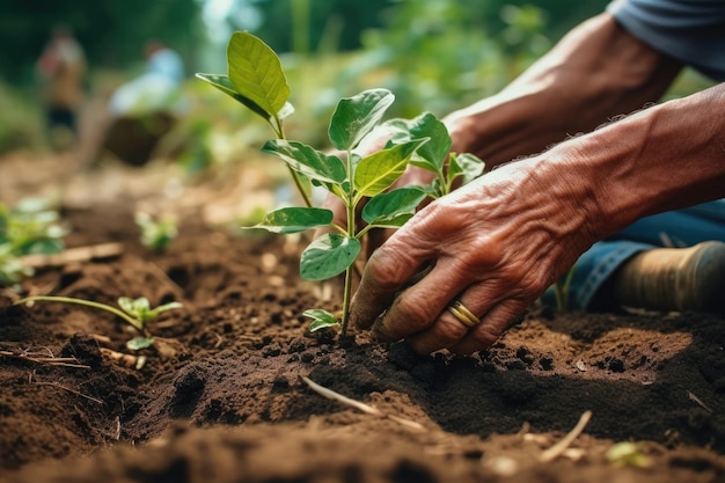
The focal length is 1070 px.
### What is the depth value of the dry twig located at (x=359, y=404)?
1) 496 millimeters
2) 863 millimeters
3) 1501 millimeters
1

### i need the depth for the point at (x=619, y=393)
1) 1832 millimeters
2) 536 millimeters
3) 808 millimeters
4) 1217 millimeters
2

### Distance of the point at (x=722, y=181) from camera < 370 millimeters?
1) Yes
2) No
2

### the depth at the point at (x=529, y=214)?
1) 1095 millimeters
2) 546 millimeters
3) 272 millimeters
2

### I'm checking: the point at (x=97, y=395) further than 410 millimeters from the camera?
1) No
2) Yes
2

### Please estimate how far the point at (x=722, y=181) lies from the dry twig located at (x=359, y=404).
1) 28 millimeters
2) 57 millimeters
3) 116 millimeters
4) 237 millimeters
4

